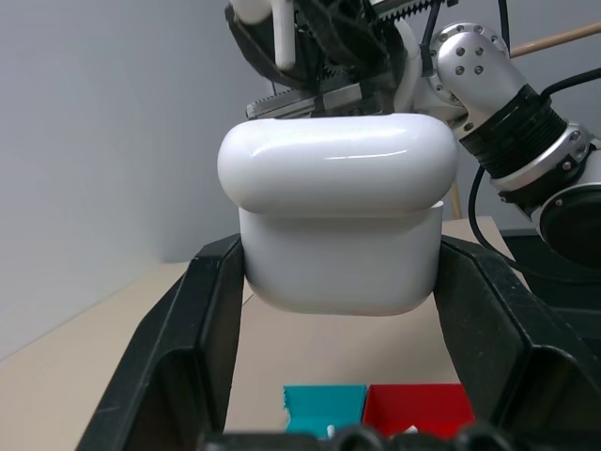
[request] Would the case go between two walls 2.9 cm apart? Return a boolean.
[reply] false
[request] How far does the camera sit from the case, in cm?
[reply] around 9 cm
